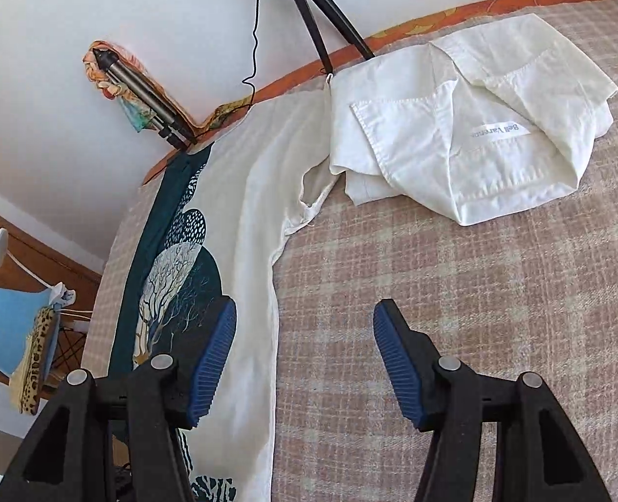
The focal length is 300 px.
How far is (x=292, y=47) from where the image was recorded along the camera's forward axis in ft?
1.455

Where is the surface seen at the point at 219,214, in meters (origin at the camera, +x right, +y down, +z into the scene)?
(-0.121, -0.048, 0.394)

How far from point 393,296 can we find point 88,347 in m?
0.681

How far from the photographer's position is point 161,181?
632 millimetres

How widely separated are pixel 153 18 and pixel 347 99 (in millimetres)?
434

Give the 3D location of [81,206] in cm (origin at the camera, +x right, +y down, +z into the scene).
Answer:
(-99.9, -17.5, 104.1)

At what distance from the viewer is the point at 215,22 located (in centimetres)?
39.6

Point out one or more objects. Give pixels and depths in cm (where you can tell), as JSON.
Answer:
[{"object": "checked blanket", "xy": [495, 309], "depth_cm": 16.6}, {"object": "small shirt", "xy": [471, 123], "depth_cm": 19.2}, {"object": "ring light tripod", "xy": [324, 11]}]

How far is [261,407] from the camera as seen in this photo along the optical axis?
22.4cm

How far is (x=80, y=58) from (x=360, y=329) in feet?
2.481

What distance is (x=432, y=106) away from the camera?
21.8 centimetres

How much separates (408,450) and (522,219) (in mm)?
176

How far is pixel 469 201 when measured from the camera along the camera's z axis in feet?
0.624

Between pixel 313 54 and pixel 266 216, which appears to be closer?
pixel 266 216

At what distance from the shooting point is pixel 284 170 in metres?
0.352

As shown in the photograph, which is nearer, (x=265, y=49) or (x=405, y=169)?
(x=405, y=169)

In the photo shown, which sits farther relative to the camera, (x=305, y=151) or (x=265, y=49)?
(x=265, y=49)

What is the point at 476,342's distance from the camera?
0.542 ft
